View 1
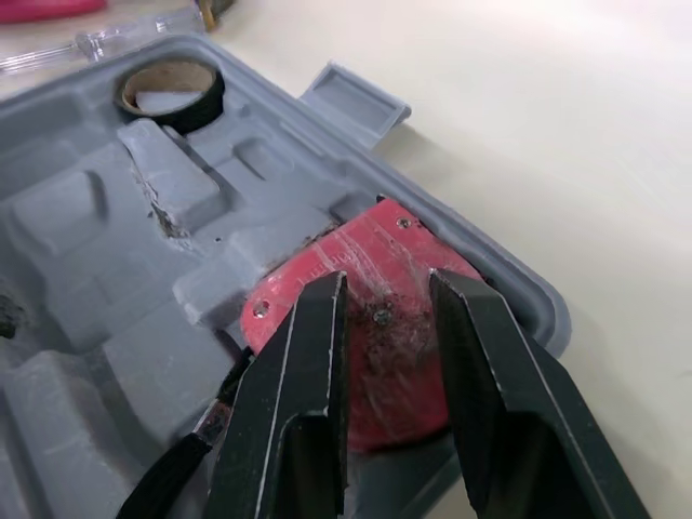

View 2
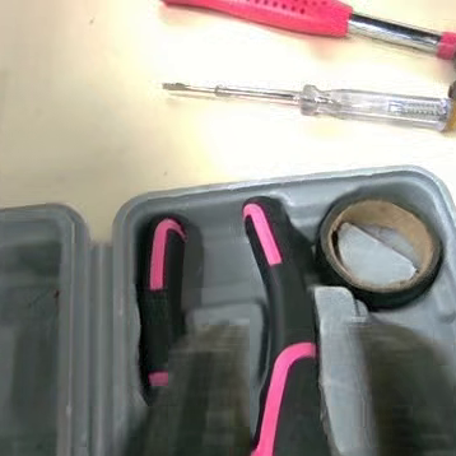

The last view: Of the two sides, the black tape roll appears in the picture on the right.
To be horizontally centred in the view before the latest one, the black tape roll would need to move right.
